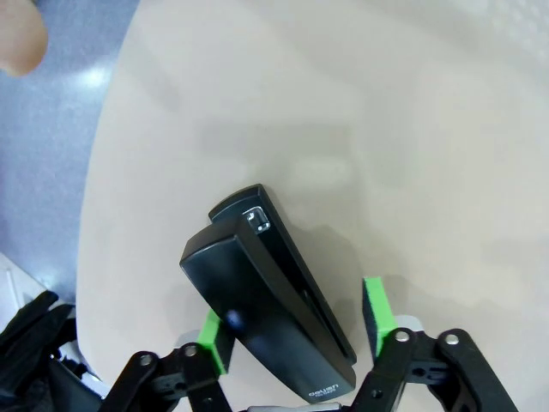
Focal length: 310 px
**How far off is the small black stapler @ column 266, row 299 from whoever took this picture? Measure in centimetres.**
About 11.3 centimetres

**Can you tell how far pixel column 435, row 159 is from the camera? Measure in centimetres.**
About 14.5 centimetres

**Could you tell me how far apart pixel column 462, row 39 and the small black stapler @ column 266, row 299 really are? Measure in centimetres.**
About 16.5 centimetres

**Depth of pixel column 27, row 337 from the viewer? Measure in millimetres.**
About 992 millimetres

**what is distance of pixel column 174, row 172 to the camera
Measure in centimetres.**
About 16.6 centimetres

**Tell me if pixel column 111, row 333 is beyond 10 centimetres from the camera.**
Yes

